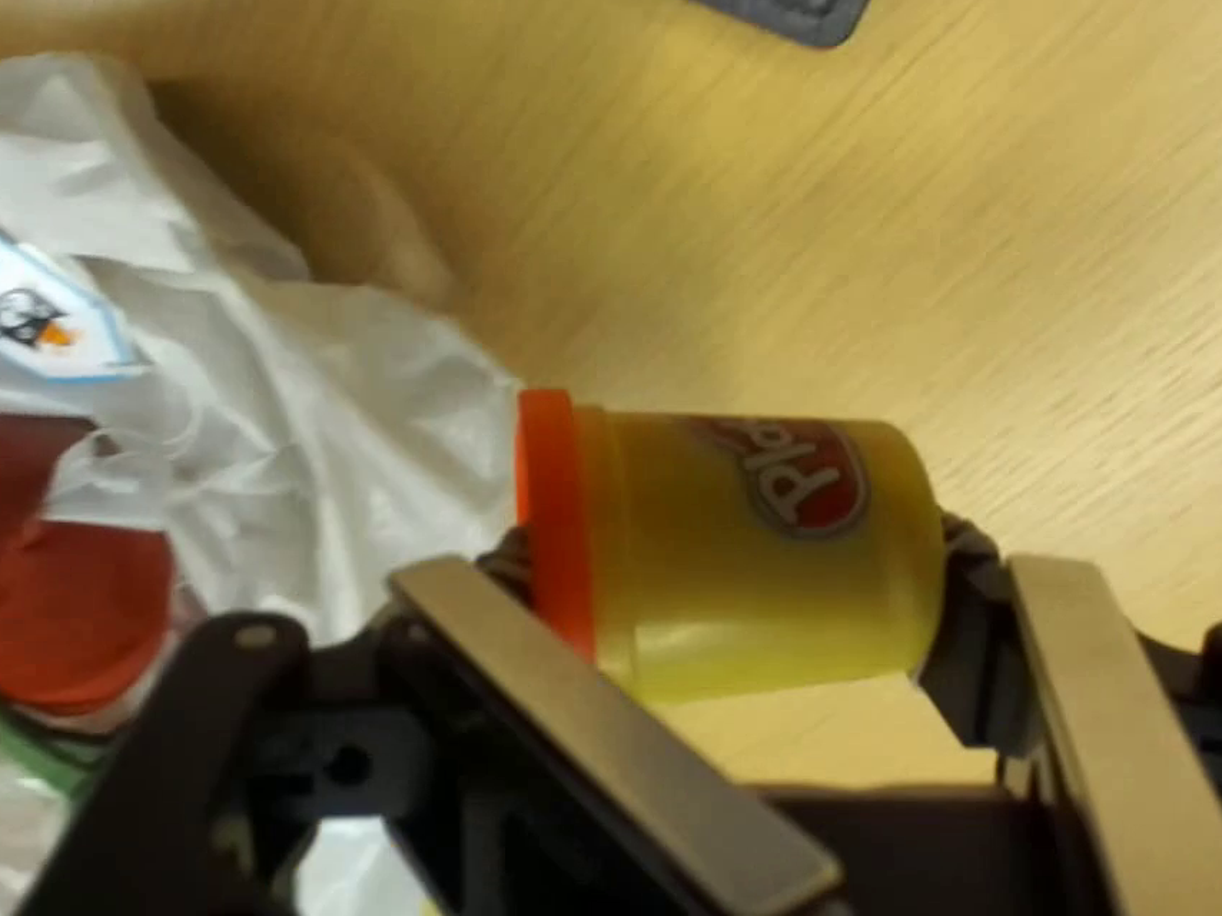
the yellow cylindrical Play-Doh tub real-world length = 5 cm
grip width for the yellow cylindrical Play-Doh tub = 4 cm
